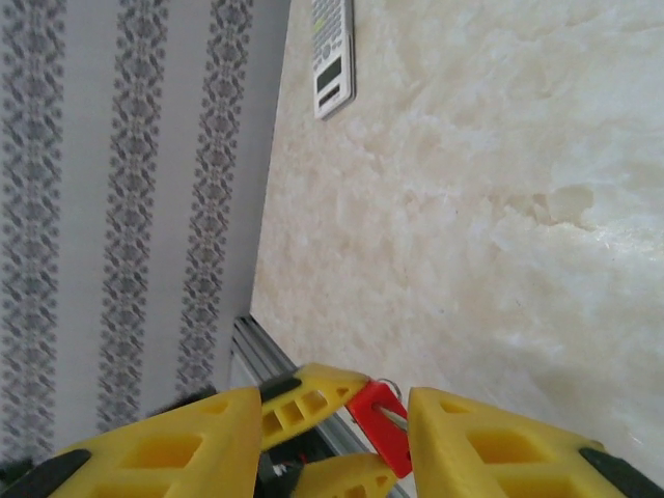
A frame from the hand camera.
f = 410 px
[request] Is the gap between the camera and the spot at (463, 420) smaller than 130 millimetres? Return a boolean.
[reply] True
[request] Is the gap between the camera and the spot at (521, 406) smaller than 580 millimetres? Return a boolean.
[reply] True
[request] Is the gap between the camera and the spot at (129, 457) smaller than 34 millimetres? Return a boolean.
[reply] False
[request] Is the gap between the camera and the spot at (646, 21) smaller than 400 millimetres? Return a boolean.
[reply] True
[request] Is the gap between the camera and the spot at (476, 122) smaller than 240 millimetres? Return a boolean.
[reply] False
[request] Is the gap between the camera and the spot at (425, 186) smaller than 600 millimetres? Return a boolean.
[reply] True
